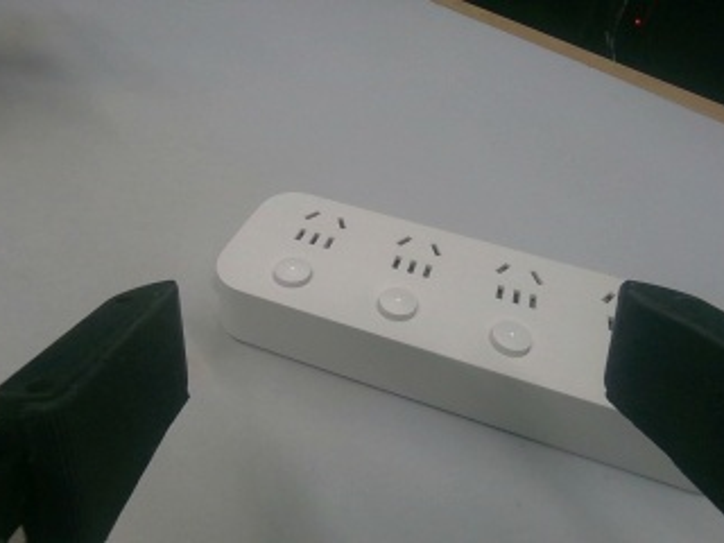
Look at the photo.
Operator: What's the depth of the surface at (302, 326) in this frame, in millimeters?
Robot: Roughly 179 millimeters from the viewpoint.
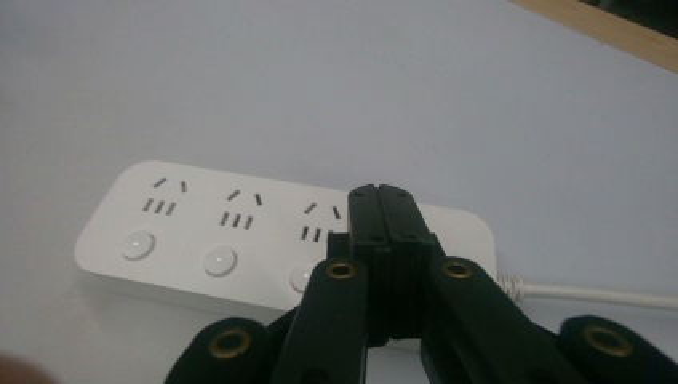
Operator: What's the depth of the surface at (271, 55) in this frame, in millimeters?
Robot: Roughly 297 millimeters from the viewpoint.
